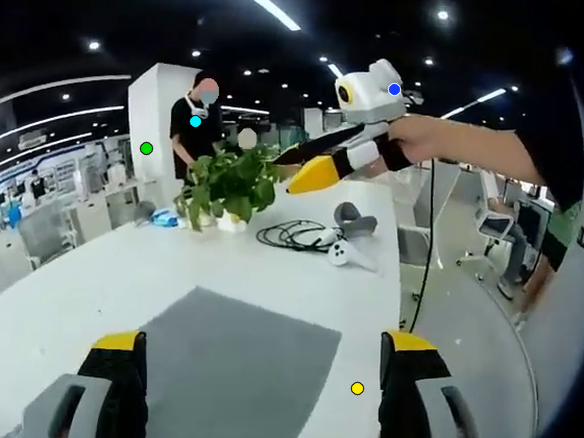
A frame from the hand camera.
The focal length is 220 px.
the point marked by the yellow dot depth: 234 millimeters
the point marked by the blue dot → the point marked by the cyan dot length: 1652 millimeters
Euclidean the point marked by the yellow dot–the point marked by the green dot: 3757 millimeters
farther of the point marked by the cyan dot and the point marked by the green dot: the point marked by the green dot
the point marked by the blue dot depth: 223 millimeters
